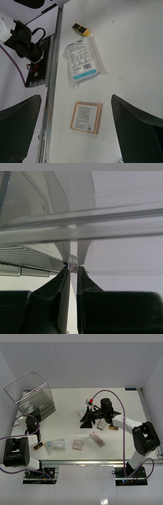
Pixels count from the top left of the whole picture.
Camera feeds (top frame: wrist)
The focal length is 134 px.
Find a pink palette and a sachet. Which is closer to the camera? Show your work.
Pink palette: pixel (86, 117), depth ≈ 31.2 cm
Sachet: pixel (81, 62), depth ≈ 34.5 cm
Compare the depths: 31.2 < 34.5
Answer: pink palette
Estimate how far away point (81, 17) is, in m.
0.500
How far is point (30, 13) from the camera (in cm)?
68.4
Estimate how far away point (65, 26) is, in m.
0.531
